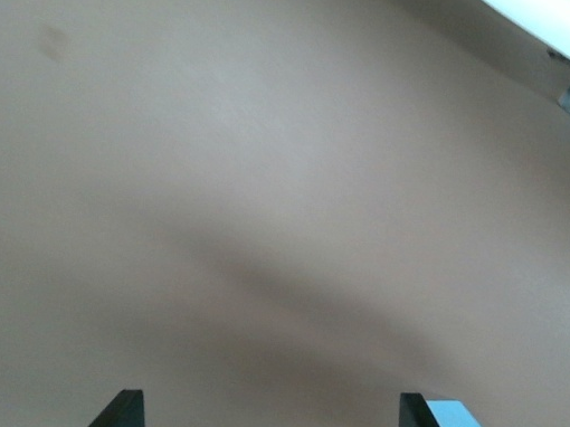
[request] Straight-line distance, point (560, 157) to point (26, 301), in cm? A rough figure will do. Return JSON.
[reply] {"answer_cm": 62}
[request] Straight-line distance, point (393, 329) to point (262, 157), in cm? A rough figure will do. Return JSON.
[reply] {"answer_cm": 25}
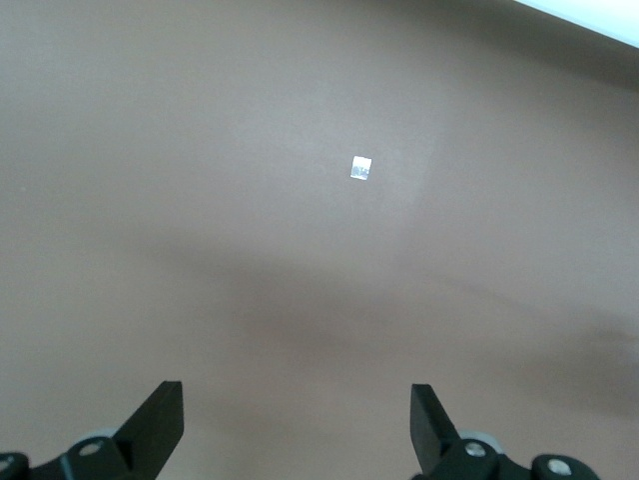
[request] Straight-line distance, point (596, 204) to point (255, 49), in cm? A rough figure will do. Return JSON.
[reply] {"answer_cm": 53}
[request] Straight-line distance, point (368, 349) to point (624, 189), in cm? A rough figure will do. Return JSON.
[reply] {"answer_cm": 43}
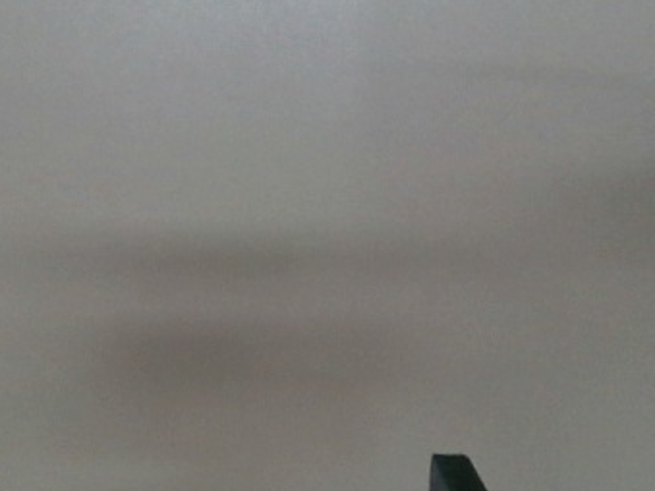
[request] Straight-line distance, point (598, 64) to point (167, 99), in cm? A rough figure will do. Return JSON.
[reply] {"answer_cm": 34}
[request] Straight-line distance, point (603, 435) to point (28, 250), in cm? A rough figure will do. Return JSON.
[reply] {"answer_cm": 51}
